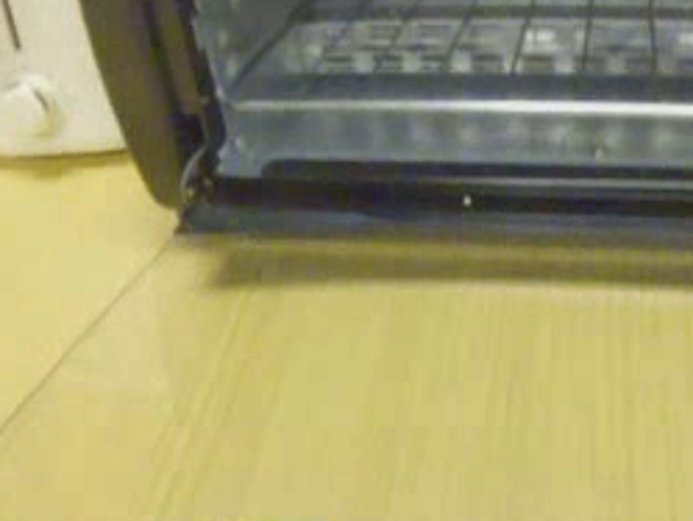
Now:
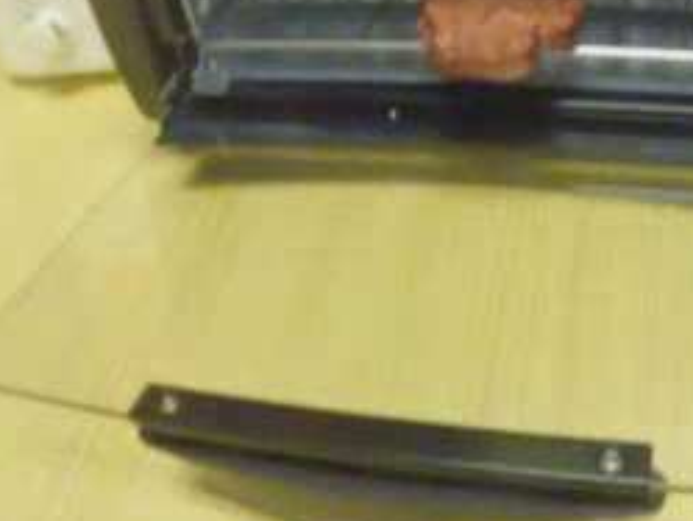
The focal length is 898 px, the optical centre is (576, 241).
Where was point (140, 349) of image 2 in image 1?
[181, 481]
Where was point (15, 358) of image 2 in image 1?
[21, 493]
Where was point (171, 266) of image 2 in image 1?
[204, 383]
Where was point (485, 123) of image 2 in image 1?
[569, 210]
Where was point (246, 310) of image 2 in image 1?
[311, 439]
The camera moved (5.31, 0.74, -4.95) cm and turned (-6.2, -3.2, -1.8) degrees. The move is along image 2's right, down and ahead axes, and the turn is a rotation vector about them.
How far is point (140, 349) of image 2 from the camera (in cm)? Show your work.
In image 1: (181, 481)
Lens distortion: too large to triangulate
Depth ≈ 28.4 cm
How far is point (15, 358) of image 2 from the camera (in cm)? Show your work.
In image 1: (21, 493)
Lens distortion: too large to triangulate
Depth ≈ 27.9 cm
